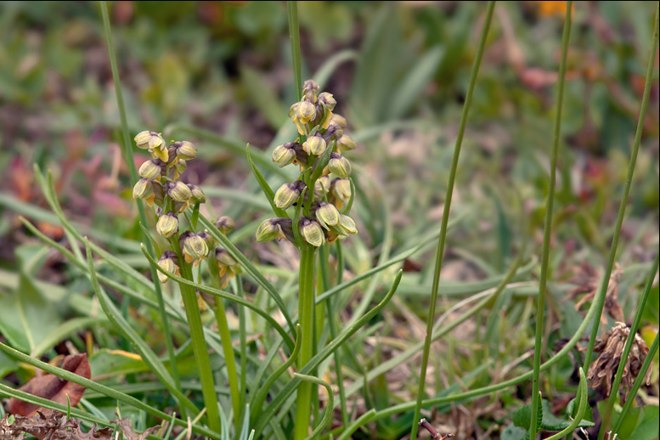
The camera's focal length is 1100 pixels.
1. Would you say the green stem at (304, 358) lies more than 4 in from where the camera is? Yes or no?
Yes
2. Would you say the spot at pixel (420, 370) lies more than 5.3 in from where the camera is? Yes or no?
Yes
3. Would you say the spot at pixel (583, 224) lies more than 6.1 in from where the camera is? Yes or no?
Yes
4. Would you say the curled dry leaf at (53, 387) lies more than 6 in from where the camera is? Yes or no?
Yes
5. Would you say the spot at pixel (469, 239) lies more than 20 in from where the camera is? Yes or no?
No
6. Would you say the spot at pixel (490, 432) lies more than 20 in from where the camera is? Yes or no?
No
